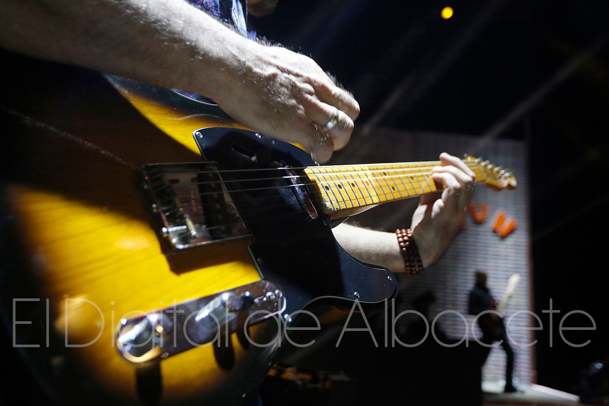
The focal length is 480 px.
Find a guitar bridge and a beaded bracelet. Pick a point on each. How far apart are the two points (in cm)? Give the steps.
Guitar bridge: pixel (192, 204), depth ≈ 38.4 cm
Beaded bracelet: pixel (409, 252), depth ≈ 66.3 cm
Gap across the image ≈ 24.4 cm
Depth gap = 66.3 - 38.4 = 27.9 cm
Total distance = sqrt(gap across the image^2 + depth gap^2) = sqrt(24.4^2 + 27.9^2) = 37.1 cm
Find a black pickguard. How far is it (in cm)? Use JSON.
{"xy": [288, 222], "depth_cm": 45.1}
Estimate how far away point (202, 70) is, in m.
0.40
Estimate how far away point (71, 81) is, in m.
0.37
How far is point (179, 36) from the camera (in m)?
0.38
